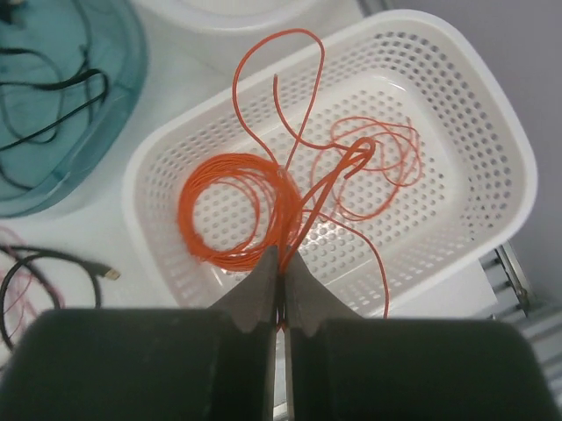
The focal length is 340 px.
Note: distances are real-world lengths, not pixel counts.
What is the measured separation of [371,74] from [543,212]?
248mm

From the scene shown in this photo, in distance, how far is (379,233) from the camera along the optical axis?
400 mm

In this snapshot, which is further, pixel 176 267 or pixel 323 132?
pixel 323 132

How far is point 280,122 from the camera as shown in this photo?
0.403 meters

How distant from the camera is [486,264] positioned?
415 mm

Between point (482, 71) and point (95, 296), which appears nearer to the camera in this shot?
point (482, 71)

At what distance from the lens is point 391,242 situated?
396mm

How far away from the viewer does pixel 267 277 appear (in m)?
0.102

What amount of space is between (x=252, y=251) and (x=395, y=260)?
0.156 metres

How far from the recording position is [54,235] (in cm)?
38.7

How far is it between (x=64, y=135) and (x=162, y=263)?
21.3cm

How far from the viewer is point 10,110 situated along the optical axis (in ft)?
1.289

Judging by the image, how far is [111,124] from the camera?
325 millimetres

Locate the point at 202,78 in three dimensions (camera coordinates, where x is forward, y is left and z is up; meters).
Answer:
(0.412, 0.099, 0.155)

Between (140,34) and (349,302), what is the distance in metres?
0.327

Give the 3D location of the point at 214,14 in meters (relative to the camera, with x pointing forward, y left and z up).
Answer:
(0.262, 0.054, 0.147)

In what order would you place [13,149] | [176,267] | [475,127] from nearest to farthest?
[176,267] < [475,127] < [13,149]

